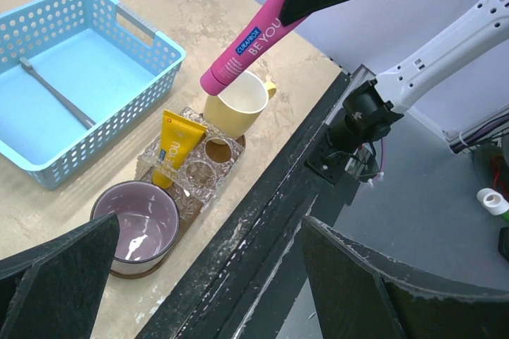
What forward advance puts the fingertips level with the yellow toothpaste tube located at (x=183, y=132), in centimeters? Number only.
16.4
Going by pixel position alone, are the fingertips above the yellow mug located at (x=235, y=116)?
No.
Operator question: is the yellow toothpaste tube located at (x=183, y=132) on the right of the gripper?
No.
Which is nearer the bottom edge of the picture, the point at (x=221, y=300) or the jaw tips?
The point at (x=221, y=300).
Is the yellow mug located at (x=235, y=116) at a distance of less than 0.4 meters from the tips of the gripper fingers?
Yes.
